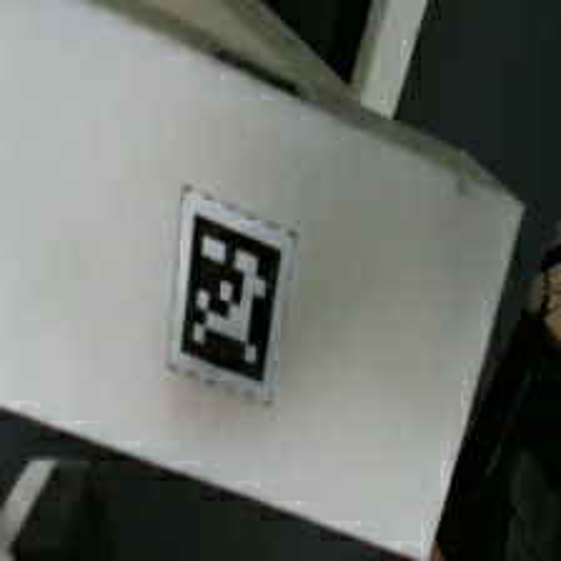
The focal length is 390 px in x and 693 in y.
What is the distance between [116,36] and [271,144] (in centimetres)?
3.2

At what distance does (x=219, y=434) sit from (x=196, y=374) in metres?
0.011

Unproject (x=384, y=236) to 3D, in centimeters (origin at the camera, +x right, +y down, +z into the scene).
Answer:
(2.2, -0.5, 8.8)

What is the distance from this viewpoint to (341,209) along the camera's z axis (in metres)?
0.086

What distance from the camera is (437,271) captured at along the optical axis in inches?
3.53

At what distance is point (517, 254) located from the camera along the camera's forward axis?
0.290 metres

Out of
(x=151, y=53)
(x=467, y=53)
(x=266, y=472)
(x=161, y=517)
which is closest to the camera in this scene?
(x=151, y=53)

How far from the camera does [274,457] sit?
0.099 meters

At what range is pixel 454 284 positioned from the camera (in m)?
0.090

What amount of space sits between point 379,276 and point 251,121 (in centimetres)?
3.5

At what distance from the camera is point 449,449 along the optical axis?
99 mm

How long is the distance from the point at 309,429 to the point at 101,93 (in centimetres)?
6.2

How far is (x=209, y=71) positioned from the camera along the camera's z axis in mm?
79

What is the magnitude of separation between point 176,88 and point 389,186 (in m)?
0.046

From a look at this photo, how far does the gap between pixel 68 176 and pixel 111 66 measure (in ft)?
0.054

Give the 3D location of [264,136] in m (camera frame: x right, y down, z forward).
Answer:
(-0.004, -0.016, 0.082)

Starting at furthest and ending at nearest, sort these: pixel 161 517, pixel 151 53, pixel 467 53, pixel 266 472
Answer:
pixel 161 517, pixel 467 53, pixel 266 472, pixel 151 53

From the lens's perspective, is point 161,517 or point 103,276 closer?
point 103,276

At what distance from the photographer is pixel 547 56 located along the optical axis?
0.849 feet

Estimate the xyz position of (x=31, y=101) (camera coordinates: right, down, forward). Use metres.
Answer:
(-0.051, -0.020, 0.079)

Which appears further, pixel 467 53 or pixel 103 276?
pixel 467 53

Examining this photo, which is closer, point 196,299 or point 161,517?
point 196,299

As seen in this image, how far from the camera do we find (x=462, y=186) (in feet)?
0.281
